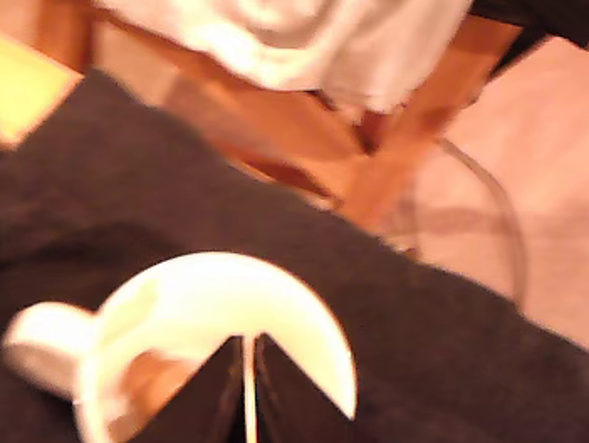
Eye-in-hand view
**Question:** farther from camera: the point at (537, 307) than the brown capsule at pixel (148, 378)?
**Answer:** yep

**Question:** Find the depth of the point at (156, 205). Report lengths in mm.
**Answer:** 327

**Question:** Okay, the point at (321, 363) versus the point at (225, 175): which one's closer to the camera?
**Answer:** point at (321, 363)

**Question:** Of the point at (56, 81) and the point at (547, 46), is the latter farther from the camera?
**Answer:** yep

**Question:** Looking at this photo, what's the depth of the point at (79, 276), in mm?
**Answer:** 308

